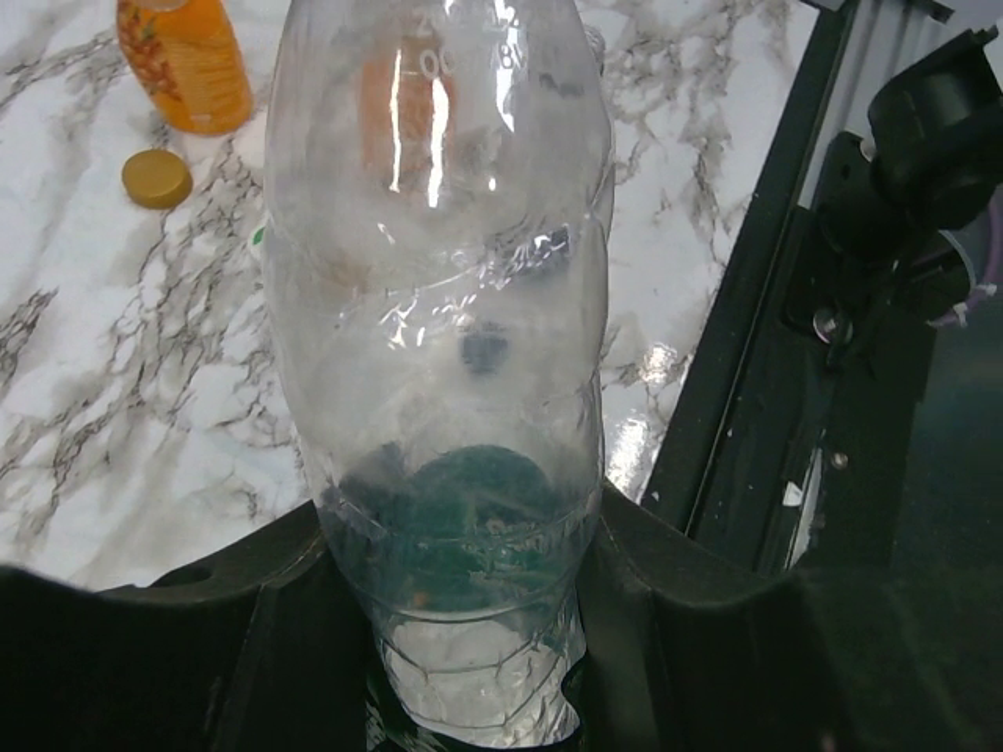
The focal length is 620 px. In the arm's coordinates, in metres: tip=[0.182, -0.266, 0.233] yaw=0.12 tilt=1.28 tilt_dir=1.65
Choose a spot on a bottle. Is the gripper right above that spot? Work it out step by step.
Bottle: pixel (439, 298)
Where the gripper would land: (479, 460)
Offset right in the picture ≈ -0.012 m
Offset up in the picture ≈ -0.002 m
Picture right, in the arm's axes = (cos(yaw), sin(yaw)) = (cos(0.12), sin(0.12)) = (0.993, 0.120)
Picture up, in the arm's axes = (-sin(yaw), cos(yaw)) = (-0.120, 0.993)
Move = offset right × picture right + offset up × picture up = -0.012 × (0.993, 0.120) + (-0.002) × (-0.120, 0.993) = (-0.012, -0.003) m
Target = tip + move = (0.182, -0.266) + (-0.012, -0.003) = (0.170, -0.269) m
Length of the move = √((-0.012)² + (-0.003)²) = 0.012 m
Lined up (within 0.02 m)? 0.012 < 0.02, so yes
